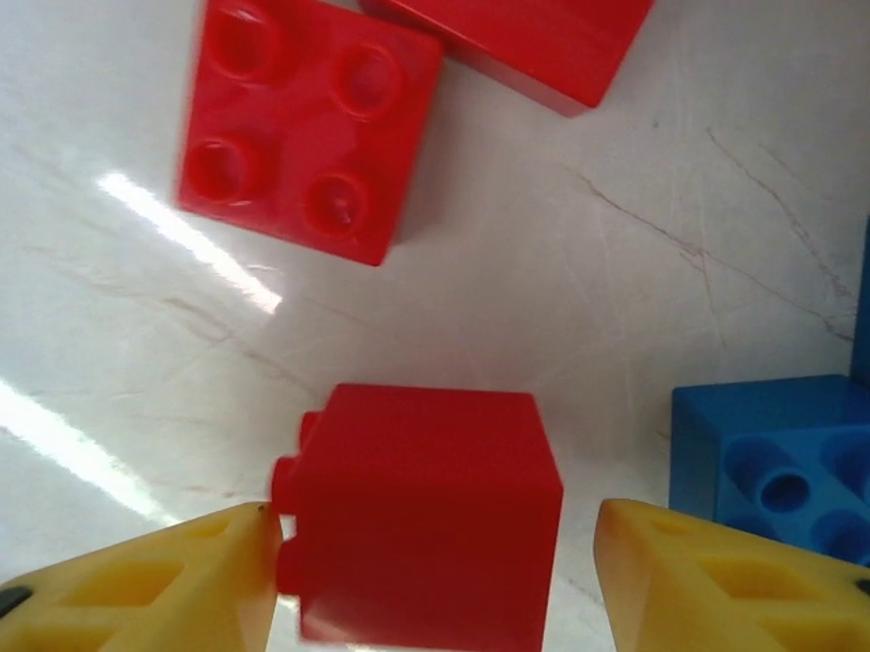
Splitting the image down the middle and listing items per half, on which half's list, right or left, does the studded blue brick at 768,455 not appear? left
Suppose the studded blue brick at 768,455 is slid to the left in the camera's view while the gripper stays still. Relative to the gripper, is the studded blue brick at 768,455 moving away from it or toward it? toward it
